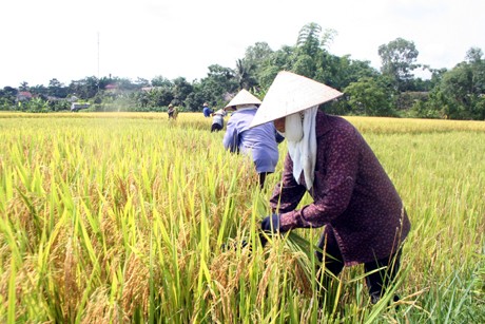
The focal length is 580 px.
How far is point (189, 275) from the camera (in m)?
2.127
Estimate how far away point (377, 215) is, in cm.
269.4
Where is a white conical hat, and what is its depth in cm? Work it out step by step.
Position in the image: (292, 97)
Edges: (254, 115), (332, 88)
Size in pixels = sqrt((332 - 254)**2 + (115 - 88)**2) = 83 px
Physical size ~ 36.1 cm
Distance = focal length * physical size / size in pixels = 580 * 36.1 / 83 = 252.3 cm
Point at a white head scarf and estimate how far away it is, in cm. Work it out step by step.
Position in the image: (303, 144)
Edges: (301, 112), (308, 189)
Size in pixels = sqrt((308 - 301)**2 + (189 - 112)**2) = 77 px
Physical size ~ 33.8 cm
Distance = focal length * physical size / size in pixels = 580 * 33.8 / 77 = 254.6 cm
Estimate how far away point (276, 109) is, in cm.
251.9
